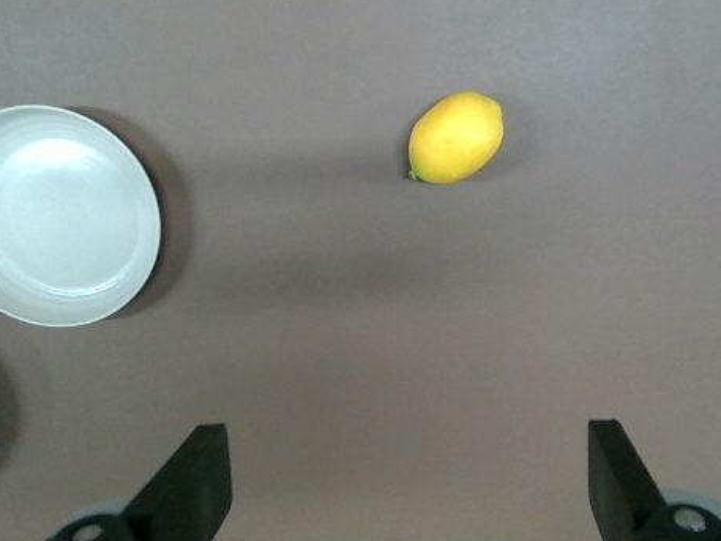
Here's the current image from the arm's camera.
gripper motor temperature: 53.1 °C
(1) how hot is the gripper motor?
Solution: the gripper motor is at 53.1 °C.
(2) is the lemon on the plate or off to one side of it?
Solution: the lemon is off to the right of the plate, on the bare surface.
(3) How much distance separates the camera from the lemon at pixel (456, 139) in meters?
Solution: 0.47
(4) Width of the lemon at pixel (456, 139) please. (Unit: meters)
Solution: 0.08
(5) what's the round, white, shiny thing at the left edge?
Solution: a plate
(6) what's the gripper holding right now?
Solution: nothing, it's empty
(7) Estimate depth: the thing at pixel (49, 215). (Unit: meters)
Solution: 0.55
